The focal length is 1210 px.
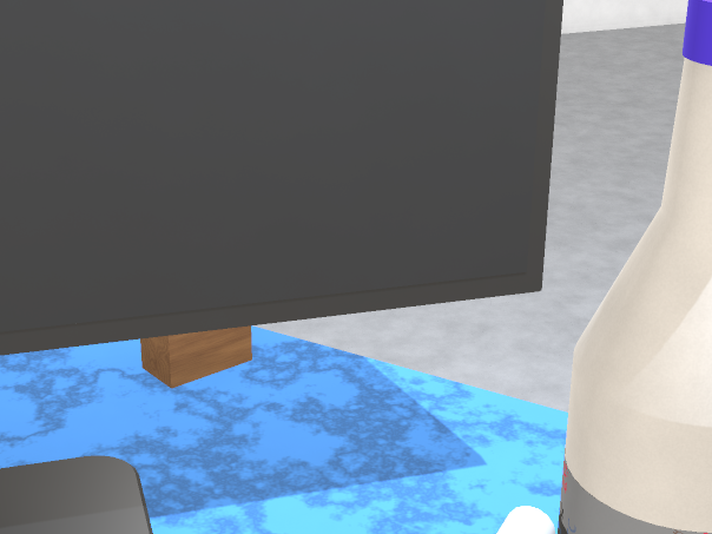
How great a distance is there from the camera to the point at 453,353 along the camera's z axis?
83.13 inches

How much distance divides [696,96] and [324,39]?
21.1cm

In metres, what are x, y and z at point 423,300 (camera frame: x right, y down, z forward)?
(0.032, 0.016, 0.577)

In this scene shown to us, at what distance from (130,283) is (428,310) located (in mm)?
1757

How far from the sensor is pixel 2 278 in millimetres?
513

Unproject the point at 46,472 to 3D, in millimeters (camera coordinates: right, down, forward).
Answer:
(-163, 108, 641)

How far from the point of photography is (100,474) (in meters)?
0.639

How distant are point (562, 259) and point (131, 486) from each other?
1.953 metres

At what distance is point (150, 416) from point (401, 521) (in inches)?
6.98

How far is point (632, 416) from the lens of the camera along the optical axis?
0.356m

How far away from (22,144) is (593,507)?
0.886ft

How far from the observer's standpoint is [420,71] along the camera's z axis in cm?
53.1

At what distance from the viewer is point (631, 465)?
0.361 m

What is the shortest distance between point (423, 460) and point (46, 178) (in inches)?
10.94

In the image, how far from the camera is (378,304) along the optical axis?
1.872ft

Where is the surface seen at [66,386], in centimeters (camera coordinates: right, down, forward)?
(-17.8, 7.3, 74.7)

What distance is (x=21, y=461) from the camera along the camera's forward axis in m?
0.669

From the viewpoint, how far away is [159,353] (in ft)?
2.447
